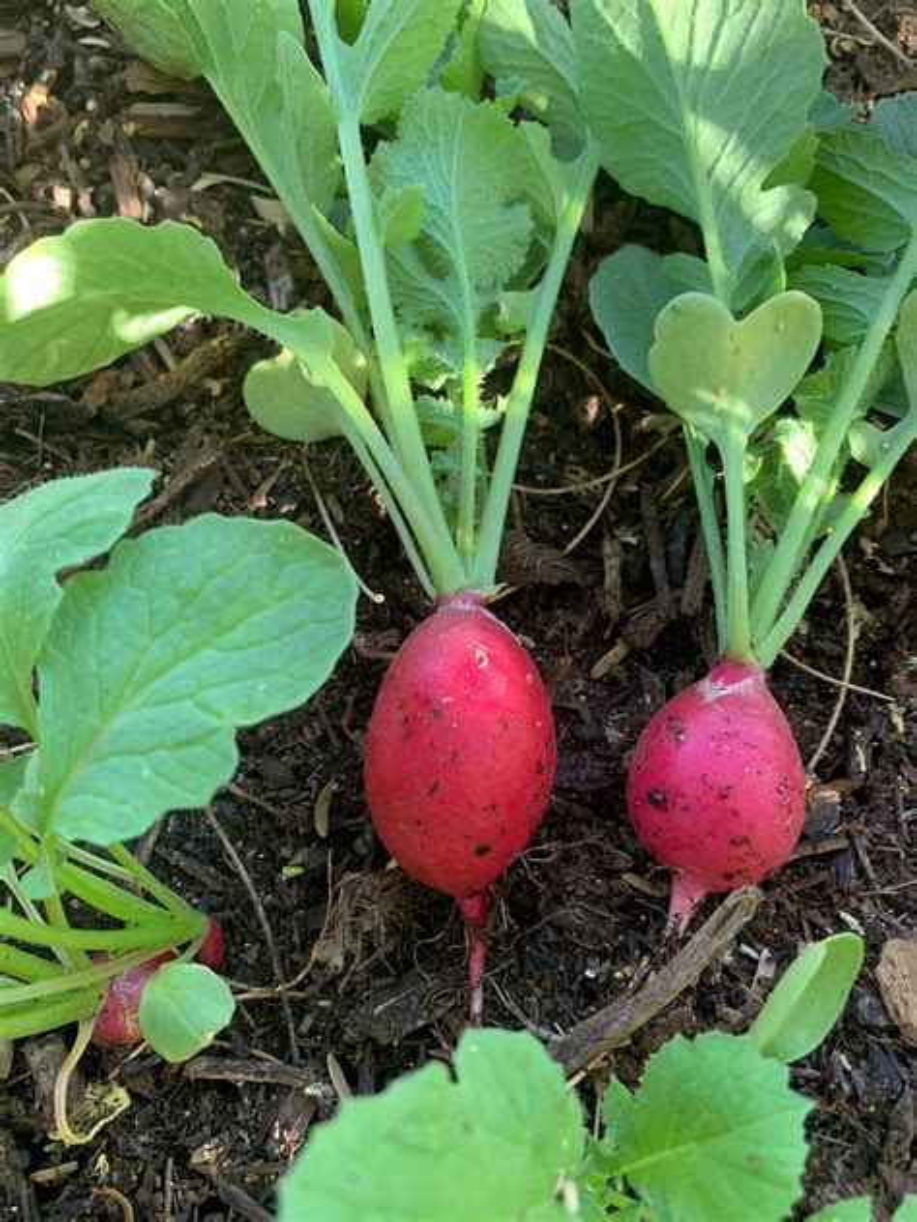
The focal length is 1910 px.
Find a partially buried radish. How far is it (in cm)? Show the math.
Position in the image: (461, 758)
Edges: (465, 592), (473, 1018)
Apparent size = √((473 − 465)² + (1018 − 592)²) = 426 px
True size ≈ 6.9 cm
Depth = focal length × true size ÷ apparent size = 1910 × 6.9 ÷ 426 = 30.9 cm
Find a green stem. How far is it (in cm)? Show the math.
Position in the image: (529, 376)
Edges: (478, 588), (591, 144)
Apparent size = √((591 − 478)² + (588 − 144)²) = 458 px
True size ≈ 8.1 cm
Depth = focal length × true size ÷ apparent size = 1910 × 8.1 ÷ 458 = 33.8 cm
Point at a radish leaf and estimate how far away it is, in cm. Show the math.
Position in the image: (177, 669)
Edges: (22, 820), (308, 538)
Apparent size = √((308 − 22)² + (820 − 538)²) = 402 px
True size ≈ 5.8 cm
Depth = focal length × true size ÷ apparent size = 1910 × 5.8 ÷ 402 = 27.6 cm
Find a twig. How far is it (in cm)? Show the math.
Position in the image: (260, 921)
Edges: (207, 807), (298, 1056)
Apparent size = √((298 − 207)² + (1056 − 807)²) = 265 px
True size ≈ 4.6 cm
Depth = focal length × true size ÷ apparent size = 1910 × 4.6 ÷ 265 = 33.2 cm
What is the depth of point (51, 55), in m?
0.382
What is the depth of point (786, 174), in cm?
33.9
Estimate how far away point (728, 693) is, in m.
0.322
